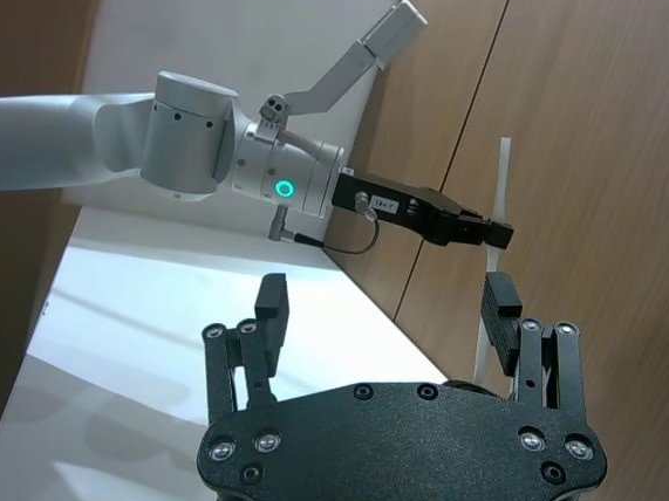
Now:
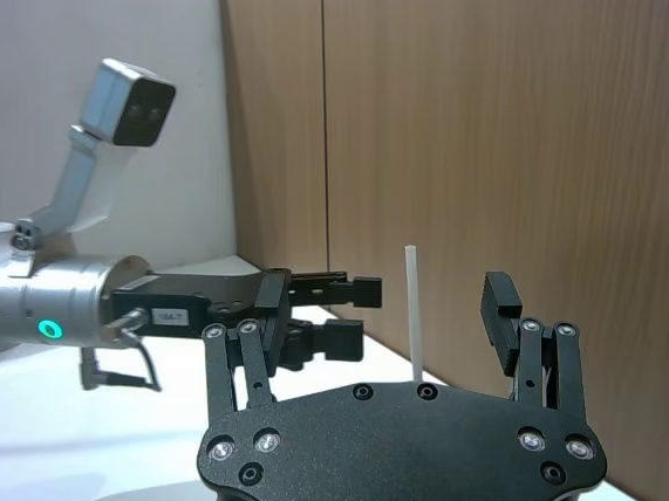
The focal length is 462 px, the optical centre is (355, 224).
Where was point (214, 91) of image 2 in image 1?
[358, 104]
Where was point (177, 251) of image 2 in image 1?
hidden
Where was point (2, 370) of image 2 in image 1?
[128, 265]
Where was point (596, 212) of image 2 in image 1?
out of view
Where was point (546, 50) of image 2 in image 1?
out of view
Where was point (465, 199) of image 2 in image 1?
[570, 260]
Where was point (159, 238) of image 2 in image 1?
[266, 211]
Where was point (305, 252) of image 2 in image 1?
[392, 266]
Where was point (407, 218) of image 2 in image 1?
[506, 261]
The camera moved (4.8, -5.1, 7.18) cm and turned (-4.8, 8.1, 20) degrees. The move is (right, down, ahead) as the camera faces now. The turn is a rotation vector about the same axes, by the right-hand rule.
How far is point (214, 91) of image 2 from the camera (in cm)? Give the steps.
Same point in image 1: (358, 104)
Lens distortion: small
Corrected for the turn = (358, 104) rotated by (4.8, -8.1, -20) degrees = (243, 78)
Shift in x = 243 − 214 = 29 px
Pixels from centre = 243 − 355 = -112 px
Depth = (focal length × move right − pixels from centre × move ahead) / shift = (462 × 4.8 − (-112) × 7.18) / 29 = (2217.6 − (-804.16)) / 29 = 3021.76 / 29 = 104.2 cm
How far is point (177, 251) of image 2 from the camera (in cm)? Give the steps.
Same point in image 1: hidden, so can't triangulate
Depth by eye ≈ 107.9 cm
